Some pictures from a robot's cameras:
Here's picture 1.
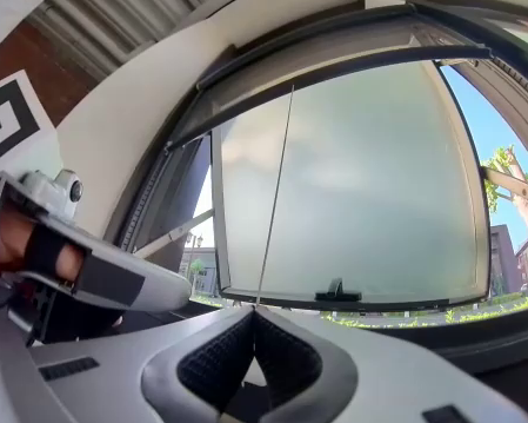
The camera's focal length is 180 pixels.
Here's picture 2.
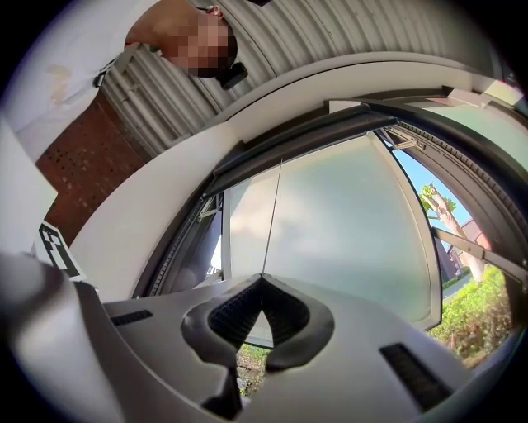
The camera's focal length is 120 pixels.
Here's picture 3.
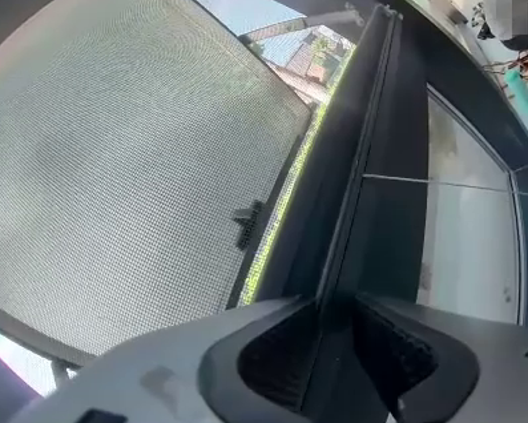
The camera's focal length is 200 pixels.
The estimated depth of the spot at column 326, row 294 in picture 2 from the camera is 33 cm.
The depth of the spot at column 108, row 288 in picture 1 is 7 cm.
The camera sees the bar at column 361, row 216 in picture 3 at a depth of 11 cm.
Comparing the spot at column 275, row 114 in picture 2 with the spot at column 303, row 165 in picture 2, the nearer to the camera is the spot at column 303, row 165 in picture 2.
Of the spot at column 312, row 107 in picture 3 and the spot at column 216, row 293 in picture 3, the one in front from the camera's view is the spot at column 216, row 293 in picture 3.
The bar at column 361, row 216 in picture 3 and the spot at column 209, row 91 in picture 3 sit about 49 cm from each other.
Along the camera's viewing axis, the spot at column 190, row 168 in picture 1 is 57 cm out.
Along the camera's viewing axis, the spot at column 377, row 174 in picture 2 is 36 cm out.
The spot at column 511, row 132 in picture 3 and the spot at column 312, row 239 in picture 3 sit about 72 cm from each other.
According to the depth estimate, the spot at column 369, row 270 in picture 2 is 29 cm from the camera.
